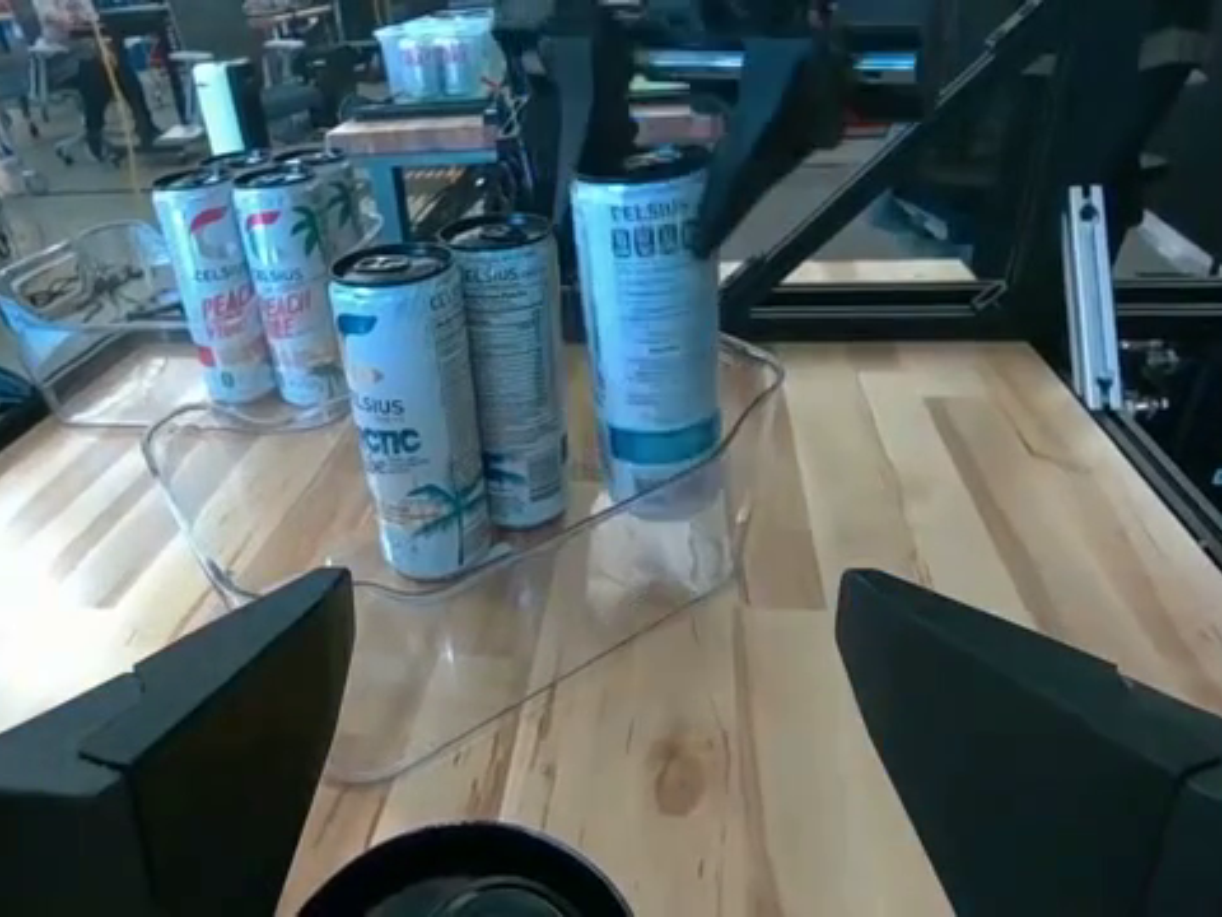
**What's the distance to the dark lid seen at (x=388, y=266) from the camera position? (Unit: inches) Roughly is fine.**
14

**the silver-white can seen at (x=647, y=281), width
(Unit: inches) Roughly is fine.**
2

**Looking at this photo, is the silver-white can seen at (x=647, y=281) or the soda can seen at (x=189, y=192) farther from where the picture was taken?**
soda can

